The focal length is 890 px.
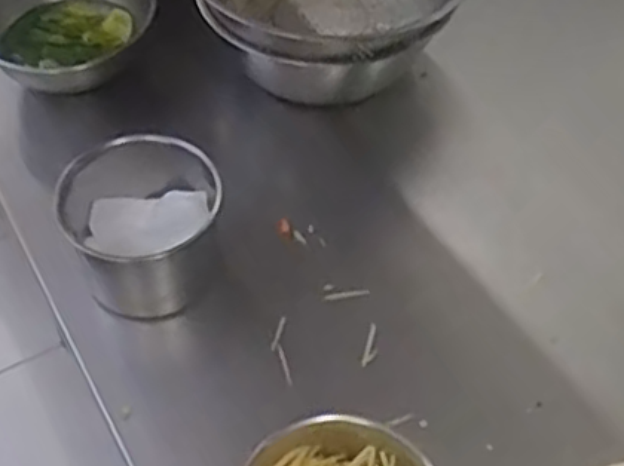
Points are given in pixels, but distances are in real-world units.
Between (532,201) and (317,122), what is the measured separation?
216mm

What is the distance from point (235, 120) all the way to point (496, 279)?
0.951 ft

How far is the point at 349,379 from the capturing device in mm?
639

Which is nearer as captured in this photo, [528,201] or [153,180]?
[153,180]

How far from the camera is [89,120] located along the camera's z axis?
31.79 inches

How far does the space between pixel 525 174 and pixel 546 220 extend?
0.174 ft

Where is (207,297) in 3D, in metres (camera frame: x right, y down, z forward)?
(-0.080, 0.049, 0.675)

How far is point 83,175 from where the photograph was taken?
0.660 metres

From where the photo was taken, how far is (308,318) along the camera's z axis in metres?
0.668

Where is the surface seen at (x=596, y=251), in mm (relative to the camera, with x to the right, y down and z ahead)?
(219, 13, 720)

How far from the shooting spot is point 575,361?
2.165 ft

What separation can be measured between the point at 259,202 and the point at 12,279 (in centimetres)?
97.4

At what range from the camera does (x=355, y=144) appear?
2.876ft

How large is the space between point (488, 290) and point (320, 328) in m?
0.133

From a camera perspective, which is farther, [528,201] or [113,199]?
[528,201]

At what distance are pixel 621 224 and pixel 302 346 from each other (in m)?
0.281

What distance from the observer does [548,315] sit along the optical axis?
2.242ft

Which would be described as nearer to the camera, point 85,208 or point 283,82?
point 85,208

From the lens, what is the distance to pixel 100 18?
82.4 cm

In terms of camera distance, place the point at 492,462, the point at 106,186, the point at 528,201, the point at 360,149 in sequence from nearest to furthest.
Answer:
the point at 492,462 < the point at 106,186 < the point at 528,201 < the point at 360,149

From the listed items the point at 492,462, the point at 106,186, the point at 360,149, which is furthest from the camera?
the point at 360,149

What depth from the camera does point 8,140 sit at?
2.816 feet

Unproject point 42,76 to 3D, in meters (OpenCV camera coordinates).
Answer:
(-0.236, -0.137, 0.749)
